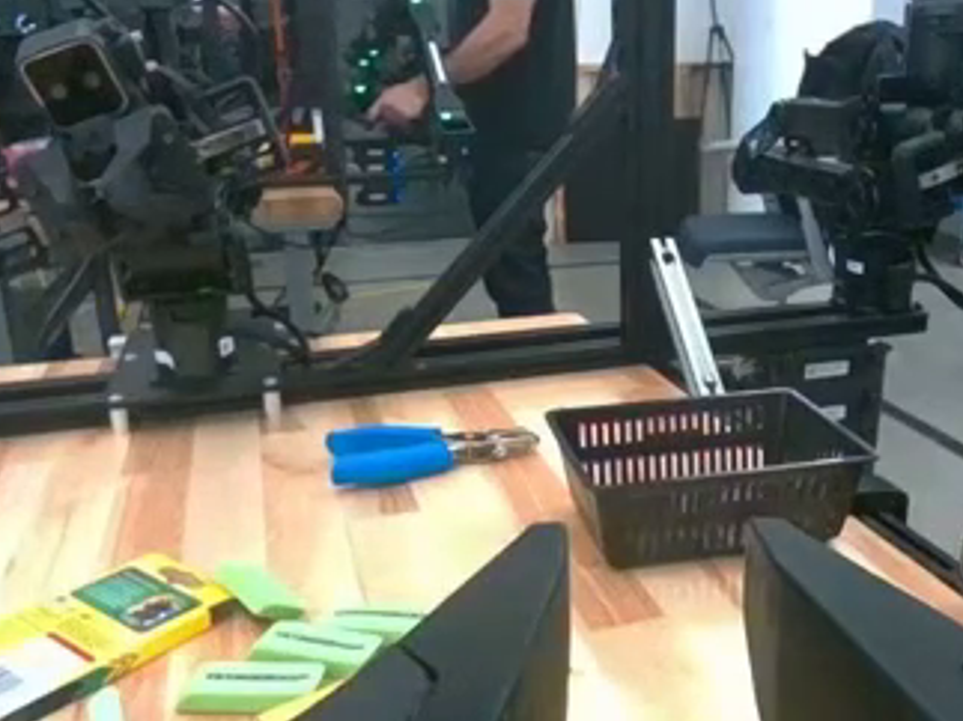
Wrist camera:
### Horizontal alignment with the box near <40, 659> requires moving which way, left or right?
left

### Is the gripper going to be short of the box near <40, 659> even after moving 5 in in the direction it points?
yes

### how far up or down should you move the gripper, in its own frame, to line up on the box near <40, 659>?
down: 7.6 in

